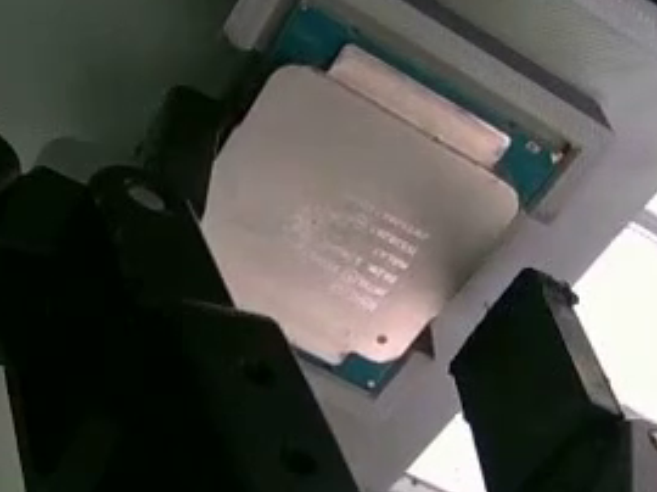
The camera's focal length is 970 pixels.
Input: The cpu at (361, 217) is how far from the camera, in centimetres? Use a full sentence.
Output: The estimated depth of the cpu at (361, 217) from the camera is 14.6 cm.
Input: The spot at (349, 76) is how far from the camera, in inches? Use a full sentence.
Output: Measured from the camera, the spot at (349, 76) is 5.4 in away.
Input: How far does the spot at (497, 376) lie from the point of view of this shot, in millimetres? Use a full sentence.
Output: The depth of the spot at (497, 376) is 140 mm.
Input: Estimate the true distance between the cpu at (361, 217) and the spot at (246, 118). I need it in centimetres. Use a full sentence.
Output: The actual distance between the cpu at (361, 217) and the spot at (246, 118) is close to 2.3 cm.
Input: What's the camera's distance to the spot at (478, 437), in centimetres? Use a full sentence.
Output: The camera is separated from the spot at (478, 437) by 13.7 cm.
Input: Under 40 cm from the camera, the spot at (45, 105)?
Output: Yes
